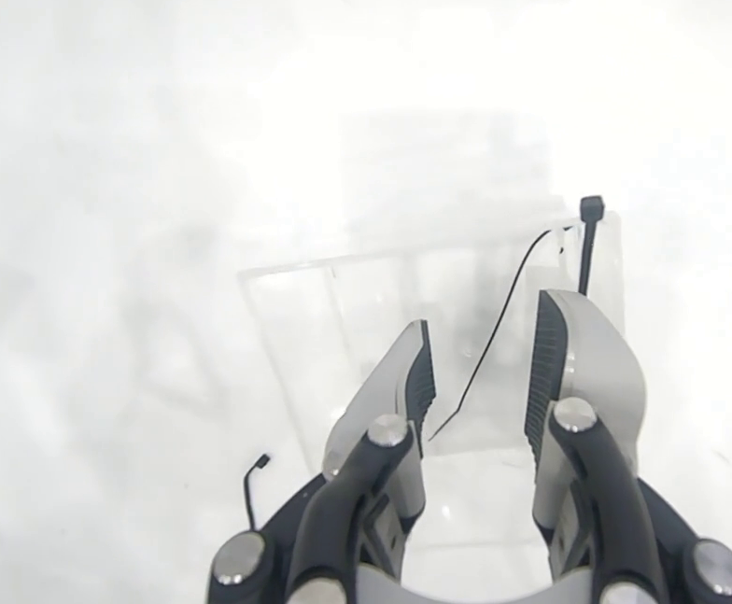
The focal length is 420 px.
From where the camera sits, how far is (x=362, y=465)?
0.240 ft

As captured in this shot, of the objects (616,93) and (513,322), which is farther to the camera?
(513,322)

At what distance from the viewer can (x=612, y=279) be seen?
0.402ft

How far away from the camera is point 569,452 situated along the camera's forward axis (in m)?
0.065

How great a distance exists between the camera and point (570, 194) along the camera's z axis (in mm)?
121

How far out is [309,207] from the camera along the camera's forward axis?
0.499ft

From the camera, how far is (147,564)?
0.230 meters

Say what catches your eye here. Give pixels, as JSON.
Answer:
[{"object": "clear stand", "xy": [330, 298]}, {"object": "zip tie", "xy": [590, 246]}]

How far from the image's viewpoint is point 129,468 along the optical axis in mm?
214

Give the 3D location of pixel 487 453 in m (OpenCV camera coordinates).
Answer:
(0.048, 0.060, 0.155)

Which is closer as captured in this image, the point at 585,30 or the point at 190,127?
the point at 585,30

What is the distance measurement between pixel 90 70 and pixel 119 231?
5.1 cm

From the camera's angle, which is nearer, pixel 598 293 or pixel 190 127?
pixel 598 293

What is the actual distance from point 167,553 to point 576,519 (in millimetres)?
219

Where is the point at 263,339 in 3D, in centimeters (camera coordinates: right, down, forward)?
(-3.6, 1.5, 17.3)

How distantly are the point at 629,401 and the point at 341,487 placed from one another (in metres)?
0.053

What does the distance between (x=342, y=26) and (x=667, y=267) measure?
0.409 ft

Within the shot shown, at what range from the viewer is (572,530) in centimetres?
6.4
